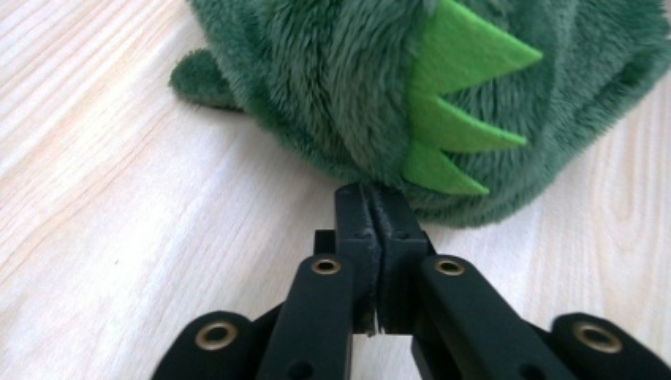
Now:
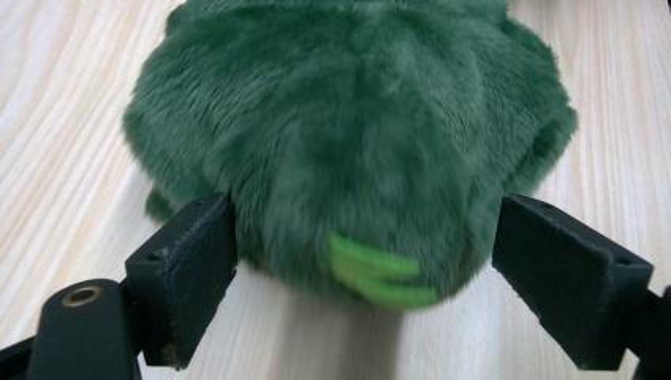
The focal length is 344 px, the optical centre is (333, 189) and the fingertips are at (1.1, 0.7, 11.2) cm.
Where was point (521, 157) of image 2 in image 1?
[603, 85]
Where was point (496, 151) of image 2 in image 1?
[574, 75]
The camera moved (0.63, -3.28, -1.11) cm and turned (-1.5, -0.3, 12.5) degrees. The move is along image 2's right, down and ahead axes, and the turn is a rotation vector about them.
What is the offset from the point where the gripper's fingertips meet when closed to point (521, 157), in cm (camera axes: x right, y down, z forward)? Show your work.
In image 1: (603, 85)
Lens distortion: small
Without the rotation = (603, 85) rotated by (1.5, 0.3, -12.5) degrees = (578, 17)
Parallax in y = 17 - 157 = -140 px
Pixels from centre = 17 - 189 = -172 px
Depth = (focal length × move down - pixels from centre × move ahead) / parallax = (344 × (-3.28) - (-172) × (-1.11)) / (-140) = (-1128.32 - 190.92) / (-140) = -1319.24 / (-140) = 9.4 cm
Right of the camera = (x - centre x) × depth / focal length = (521 - 333) × 9.4 / 344 = 5.1 cm
Down from the camera = (y - centre y) × depth / focal length = (157 - 189) × 9.4 / 344 = -0.9 cm
From the fingertips = (right, down, depth) - fingertips = (5.1, -0.9, 9.4) - (1.1, 0.7, 11.2) = (4.0, -1.6, -1.8) cm
Would closing now pinch that exact spot? no
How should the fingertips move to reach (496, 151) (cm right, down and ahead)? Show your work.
In image 1: (574, 75)
Lens distortion: small
Without the rotation = (574, 75) rotated by (1.5, 0.3, -12.5) degrees = (548, 14)
Parallax in y = 14 - 151 = -137 px
Pixels from centre = 14 - 189 = -175 px
Depth = (focal length × move down - pixels from centre × move ahead) / parallax = (344 × (-3.28) - (-175) × (-1.11)) / (-137) = (-1128.32 - 194.25) / (-137) = -1322.57 / (-137) = 9.7 cm
Right of the camera = (x - centre x) × depth / focal length = (496 - 333) × 9.7 / 344 = 4.6 cm
Down from the camera = (y - centre y) × depth / focal length = (151 - 189) × 9.7 / 344 = -1.1 cm
From the fingertips = (right, down, depth) - fingertips = (4.6, -1.1, 9.7) - (1.1, 0.7, 11.2) = (3.5, -1.8, -1.5) cm
Would closing now pinch that exact spot? no
